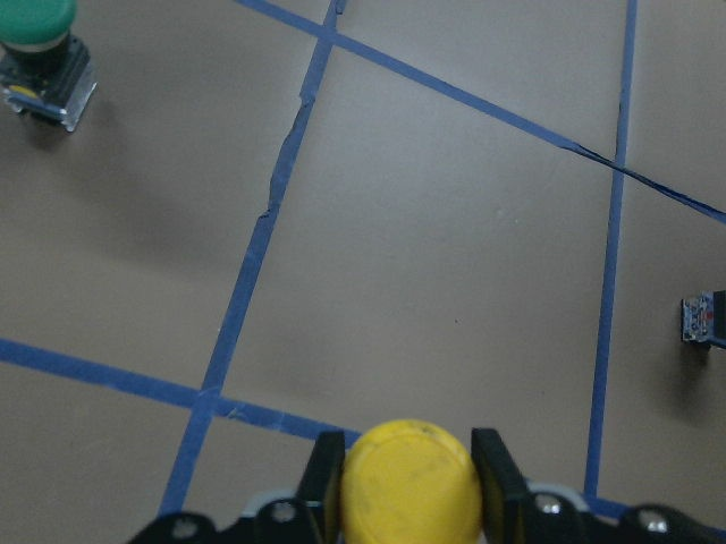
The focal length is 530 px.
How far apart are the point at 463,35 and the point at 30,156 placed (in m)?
0.29

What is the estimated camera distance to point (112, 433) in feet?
0.82

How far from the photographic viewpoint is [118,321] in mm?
263

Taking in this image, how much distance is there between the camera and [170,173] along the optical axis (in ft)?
0.94

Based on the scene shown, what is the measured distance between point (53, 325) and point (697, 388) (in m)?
0.41

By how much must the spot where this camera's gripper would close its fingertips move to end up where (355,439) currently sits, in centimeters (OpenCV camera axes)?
(-1.7, 3.3, 12.7)

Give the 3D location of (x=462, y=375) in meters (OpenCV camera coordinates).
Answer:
(0.058, 0.062, 0.317)

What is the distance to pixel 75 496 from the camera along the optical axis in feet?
0.79

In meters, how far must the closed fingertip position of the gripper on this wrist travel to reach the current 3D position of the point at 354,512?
0.04

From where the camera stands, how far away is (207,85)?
1.007 ft

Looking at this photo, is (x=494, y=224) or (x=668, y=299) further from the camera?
(x=668, y=299)

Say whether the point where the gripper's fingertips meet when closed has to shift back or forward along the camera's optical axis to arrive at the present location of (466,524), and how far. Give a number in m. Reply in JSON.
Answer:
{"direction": "back", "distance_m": 0.031}

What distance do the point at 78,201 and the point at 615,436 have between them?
34.8 centimetres

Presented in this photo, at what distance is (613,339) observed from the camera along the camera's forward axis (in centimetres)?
36.0

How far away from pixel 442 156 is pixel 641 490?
0.25 metres

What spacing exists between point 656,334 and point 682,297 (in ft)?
0.14

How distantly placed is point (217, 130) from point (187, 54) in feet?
0.16

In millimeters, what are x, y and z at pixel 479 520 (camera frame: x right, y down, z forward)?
(29, 63, 133)

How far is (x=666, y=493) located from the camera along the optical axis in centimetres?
34.5

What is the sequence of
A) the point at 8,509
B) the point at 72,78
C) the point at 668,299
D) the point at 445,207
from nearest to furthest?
the point at 8,509
the point at 72,78
the point at 445,207
the point at 668,299

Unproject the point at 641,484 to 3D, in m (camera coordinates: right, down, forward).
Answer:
(0.179, 0.138, 0.340)

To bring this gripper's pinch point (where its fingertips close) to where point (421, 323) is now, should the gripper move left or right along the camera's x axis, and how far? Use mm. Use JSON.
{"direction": "right", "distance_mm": 22}

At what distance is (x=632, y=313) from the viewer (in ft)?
1.22

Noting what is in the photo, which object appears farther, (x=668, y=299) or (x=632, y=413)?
(x=668, y=299)

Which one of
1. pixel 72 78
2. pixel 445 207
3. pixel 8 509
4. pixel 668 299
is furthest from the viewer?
pixel 668 299

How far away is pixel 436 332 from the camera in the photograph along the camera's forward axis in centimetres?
31.8
